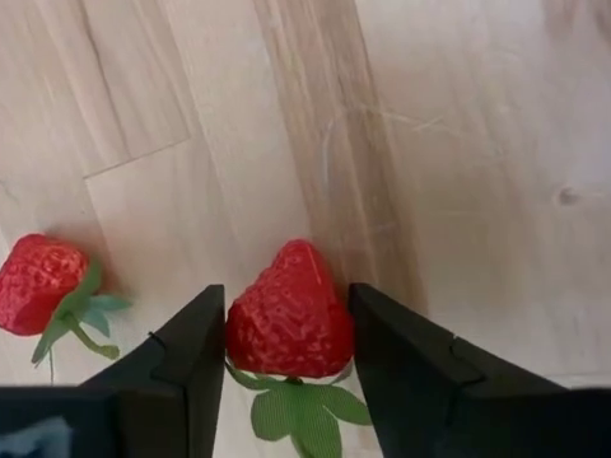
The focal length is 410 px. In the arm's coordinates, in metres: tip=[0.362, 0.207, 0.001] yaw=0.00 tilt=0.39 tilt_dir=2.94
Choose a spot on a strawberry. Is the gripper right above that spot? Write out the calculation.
Strawberry: at (290, 312)
Going straight down, the gripper lands at: (287, 301)
Gap right in the picture ≈ 0.006 m
Gap up in the picture ≈ 0.007 m (as if seen from straight overhead; perspective puts the point's pixel below the landing spot)
Picture right, in the arm's axes = (cos(yaw), sin(yaw)) = (cos(0.00), sin(0.00)) = (1.000, 0.000)
Picture up, in the arm's axes = (-sin(yaw), cos(yaw)) = (0.000, 1.000)
Move = gap right * picture right + gap up * picture up = 0.006 * (1.000, 0.000) + 0.007 * (0.000, 1.000) = (0.006, 0.007) m
Target = tip + move = (0.362, 0.207) + (0.006, 0.007) = (0.368, 0.214) m
Distance to move = sqrt(0.006^2 + 0.007^2) = 0.009 m
Lined up (within 0.02 m)? 0.009 < 0.02, so yes
